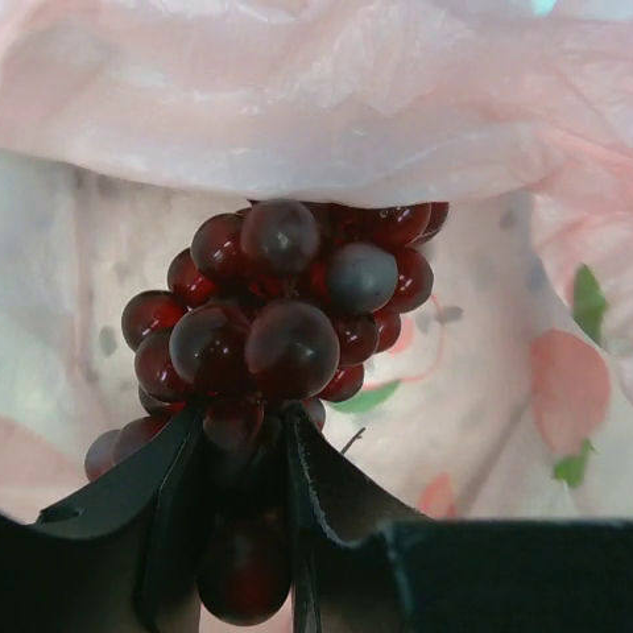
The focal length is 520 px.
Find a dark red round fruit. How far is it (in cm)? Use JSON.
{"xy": [154, 310], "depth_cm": 15.1}
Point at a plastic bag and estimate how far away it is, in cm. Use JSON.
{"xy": [538, 115], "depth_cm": 15.1}
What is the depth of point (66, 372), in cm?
24.0
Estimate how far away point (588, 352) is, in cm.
25.3
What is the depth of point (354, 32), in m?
0.14
